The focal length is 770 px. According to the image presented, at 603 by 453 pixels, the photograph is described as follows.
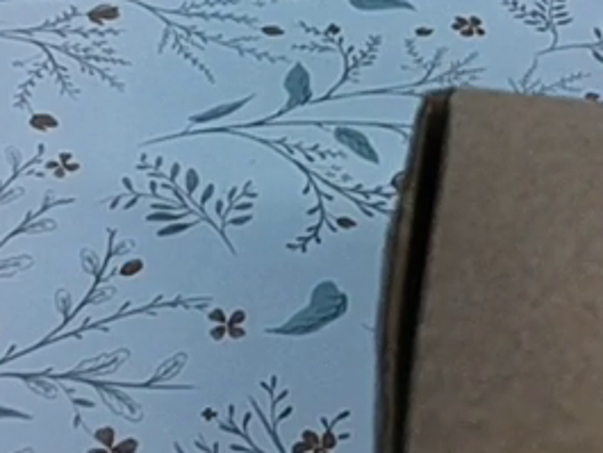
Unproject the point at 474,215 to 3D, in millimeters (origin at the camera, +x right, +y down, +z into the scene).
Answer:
(14, -1, 64)

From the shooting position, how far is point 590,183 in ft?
0.215

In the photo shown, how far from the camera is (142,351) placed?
0.770ft

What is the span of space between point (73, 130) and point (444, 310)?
26.2 centimetres

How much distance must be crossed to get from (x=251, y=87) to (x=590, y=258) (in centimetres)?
26.9

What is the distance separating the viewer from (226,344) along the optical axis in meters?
0.238

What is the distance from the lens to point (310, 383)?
0.756 ft

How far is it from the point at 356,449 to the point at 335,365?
0.029m

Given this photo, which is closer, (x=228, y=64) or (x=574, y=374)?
(x=574, y=374)

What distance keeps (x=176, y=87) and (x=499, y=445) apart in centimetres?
28.4

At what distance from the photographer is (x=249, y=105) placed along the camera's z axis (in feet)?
1.012

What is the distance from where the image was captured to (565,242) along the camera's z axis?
0.195 feet

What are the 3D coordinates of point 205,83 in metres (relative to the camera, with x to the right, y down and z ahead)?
(-0.040, -0.058, 0.316)

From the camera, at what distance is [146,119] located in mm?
301

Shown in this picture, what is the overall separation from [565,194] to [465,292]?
0.050 ft

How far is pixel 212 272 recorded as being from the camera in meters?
0.256

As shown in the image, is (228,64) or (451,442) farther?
(228,64)

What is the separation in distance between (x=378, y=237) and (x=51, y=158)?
12.6 centimetres

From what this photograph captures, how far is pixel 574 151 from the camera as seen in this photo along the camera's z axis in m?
0.070

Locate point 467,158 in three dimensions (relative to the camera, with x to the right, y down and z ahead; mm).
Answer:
(15, -6, 70)
